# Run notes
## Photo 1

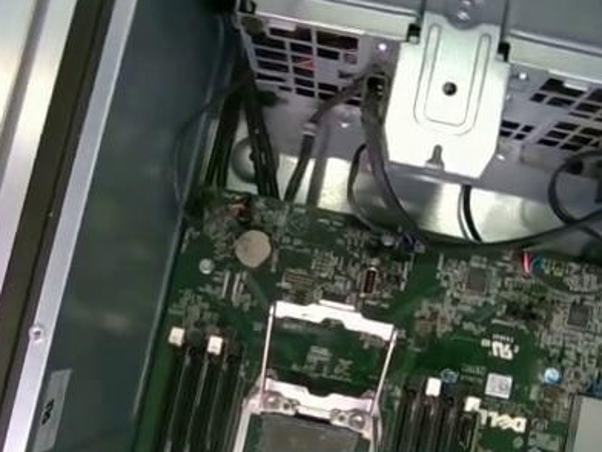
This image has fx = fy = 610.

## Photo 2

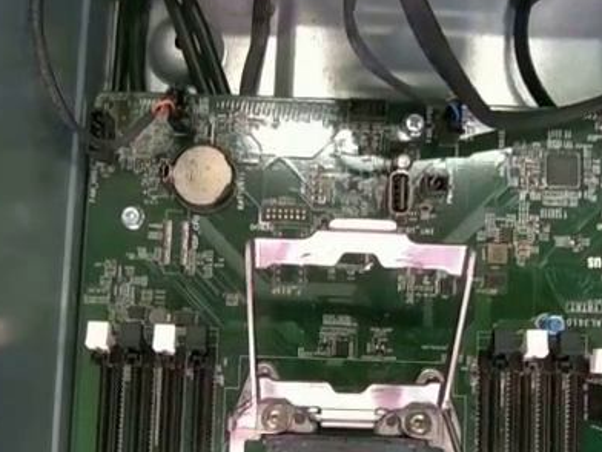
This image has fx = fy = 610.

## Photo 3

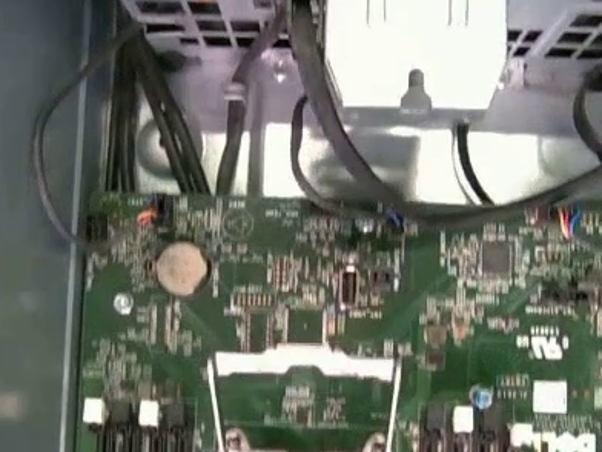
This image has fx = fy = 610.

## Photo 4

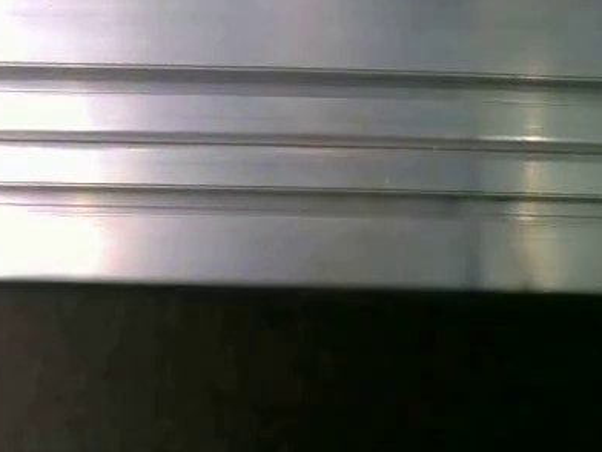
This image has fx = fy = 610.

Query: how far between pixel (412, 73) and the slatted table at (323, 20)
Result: Roughly 3.5 cm
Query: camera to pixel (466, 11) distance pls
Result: Roughly 21.2 cm
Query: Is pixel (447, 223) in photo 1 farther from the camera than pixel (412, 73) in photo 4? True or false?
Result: True
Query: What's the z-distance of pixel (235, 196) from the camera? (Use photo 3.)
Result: Roughly 24.6 cm
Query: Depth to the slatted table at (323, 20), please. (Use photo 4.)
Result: Roughly 21.2 cm
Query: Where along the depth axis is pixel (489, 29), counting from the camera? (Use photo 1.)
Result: Roughly 26.7 cm
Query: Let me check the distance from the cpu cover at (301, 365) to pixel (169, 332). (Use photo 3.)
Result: Roughly 5.3 cm
